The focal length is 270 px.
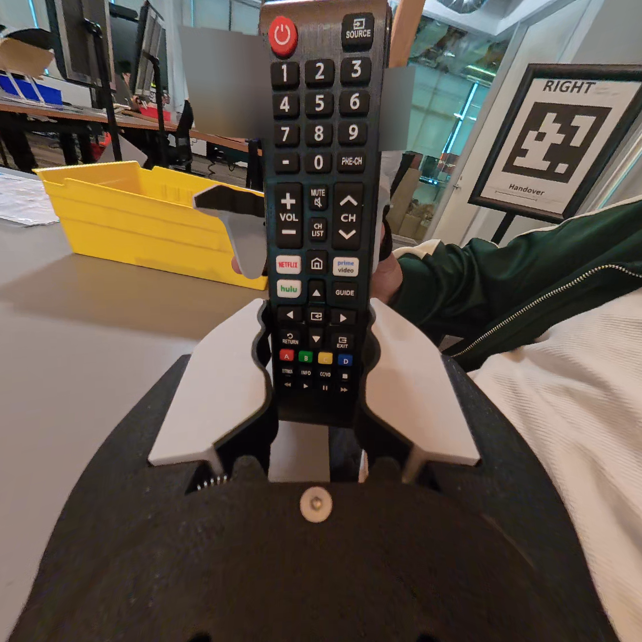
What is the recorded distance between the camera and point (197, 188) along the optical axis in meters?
0.503

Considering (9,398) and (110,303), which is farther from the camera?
(110,303)

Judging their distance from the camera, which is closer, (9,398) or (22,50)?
(9,398)

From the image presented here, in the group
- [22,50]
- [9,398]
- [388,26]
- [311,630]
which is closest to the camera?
[311,630]

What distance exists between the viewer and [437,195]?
4.200m

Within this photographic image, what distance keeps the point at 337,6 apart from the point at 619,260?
32.5 centimetres

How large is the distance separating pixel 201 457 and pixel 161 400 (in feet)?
0.077

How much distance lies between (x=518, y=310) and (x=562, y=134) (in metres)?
0.659

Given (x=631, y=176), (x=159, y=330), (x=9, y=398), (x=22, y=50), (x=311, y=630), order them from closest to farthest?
(x=311, y=630) < (x=9, y=398) < (x=159, y=330) < (x=22, y=50) < (x=631, y=176)

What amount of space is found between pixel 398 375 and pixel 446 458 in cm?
2.6

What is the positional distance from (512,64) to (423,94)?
93.21 inches

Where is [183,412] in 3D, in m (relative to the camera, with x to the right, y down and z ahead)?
(-0.037, 0.024, 0.072)

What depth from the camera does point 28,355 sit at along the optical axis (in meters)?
0.227

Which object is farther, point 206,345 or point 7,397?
point 7,397

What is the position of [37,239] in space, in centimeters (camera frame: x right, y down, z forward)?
(-40.1, -11.5, 38.2)

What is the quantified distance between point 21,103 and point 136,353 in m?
2.693

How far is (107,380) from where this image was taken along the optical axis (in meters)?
0.226

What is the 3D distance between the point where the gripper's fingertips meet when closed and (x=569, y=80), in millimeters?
907

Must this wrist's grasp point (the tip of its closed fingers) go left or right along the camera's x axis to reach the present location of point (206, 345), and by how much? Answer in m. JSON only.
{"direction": "left", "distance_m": 0.039}

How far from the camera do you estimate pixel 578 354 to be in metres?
0.216

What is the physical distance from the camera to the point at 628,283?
0.747 ft

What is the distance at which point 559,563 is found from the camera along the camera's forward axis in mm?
46

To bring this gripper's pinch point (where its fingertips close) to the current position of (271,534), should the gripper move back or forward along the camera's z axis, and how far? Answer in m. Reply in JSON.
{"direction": "back", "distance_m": 0.098}

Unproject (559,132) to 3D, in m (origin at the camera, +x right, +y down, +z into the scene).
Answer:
(0.571, -0.452, 0.646)

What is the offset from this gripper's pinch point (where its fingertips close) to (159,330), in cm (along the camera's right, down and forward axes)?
(-17.1, 1.9, 14.5)

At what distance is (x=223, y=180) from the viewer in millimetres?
4520

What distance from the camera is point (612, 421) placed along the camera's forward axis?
17.8cm
